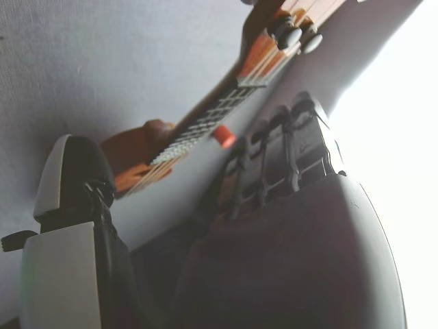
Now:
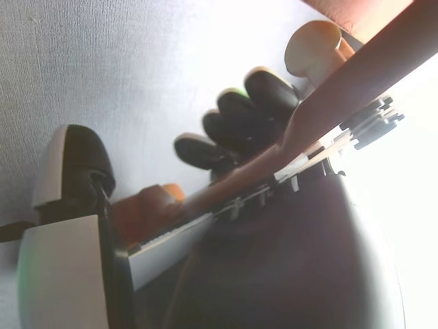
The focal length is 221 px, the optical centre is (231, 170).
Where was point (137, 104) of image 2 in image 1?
[137, 50]
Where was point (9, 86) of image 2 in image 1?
[39, 19]
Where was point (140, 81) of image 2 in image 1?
[141, 29]
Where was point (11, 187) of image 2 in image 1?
[33, 112]
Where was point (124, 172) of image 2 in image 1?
[125, 116]
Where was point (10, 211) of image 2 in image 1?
[30, 135]
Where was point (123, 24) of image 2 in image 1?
out of view
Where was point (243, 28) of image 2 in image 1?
out of view
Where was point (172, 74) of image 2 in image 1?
[168, 25]
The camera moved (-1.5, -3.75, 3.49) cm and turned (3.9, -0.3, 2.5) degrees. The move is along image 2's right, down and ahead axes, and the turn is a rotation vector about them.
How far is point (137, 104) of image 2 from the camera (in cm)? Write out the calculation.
In image 1: (137, 50)
Lens distortion: small
Without the rotation = (137, 50) rotated by (-3.9, 0.3, -2.5) degrees = (137, 73)
Parallax in y = 73 − 104 = -31 px
Pixels from centre = 73 − 170 = -97 px
Depth = (focal length × move down − pixels from centre × move ahead) ÷ parallax = (221 × (-3.75) − (-97) × 3.49) ÷ (-31) = (-828.75 − (-338.53)) ÷ (-31) = -490.22 ÷ (-31) = 15.8 cm
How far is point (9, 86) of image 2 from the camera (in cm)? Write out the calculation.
In image 1: (39, 19)
Lens distortion: too large to triangulate
Depth ≈ 10.1 cm
